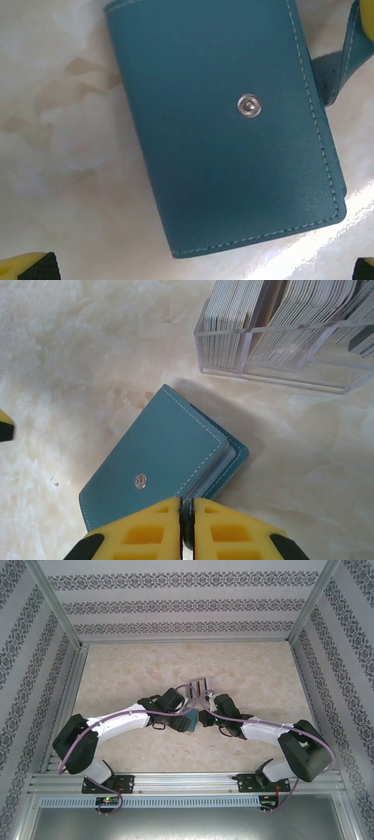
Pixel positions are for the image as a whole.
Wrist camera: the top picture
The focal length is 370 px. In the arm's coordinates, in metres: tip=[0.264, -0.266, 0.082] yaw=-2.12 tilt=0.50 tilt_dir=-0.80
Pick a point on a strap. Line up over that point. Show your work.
Strap: pixel (334, 71)
Spot straight below the gripper: (188, 232)
Gap right in the picture ≈ 0.054 m
Gap up in the picture ≈ 0.063 m
Picture right, in the arm's axes = (cos(yaw), sin(yaw)) = (cos(-2.12), sin(-2.12)) = (-0.522, -0.853)
Picture up, in the arm's axes = (-sin(yaw), cos(yaw)) = (0.853, -0.522)
Move = gap right · picture right + gap up · picture up = 0.054 · (-0.522, -0.853) + 0.063 · (0.853, -0.522) = (0.026, -0.079) m
New position = tip + move = (0.264, -0.266) + (0.026, -0.079) = (0.290, -0.345) m
Length of the move = √(0.026² + (-0.079)²) = 0.083 m
Already lined up (within 0.02 m)? 0.083 ≥ 0.02, so no
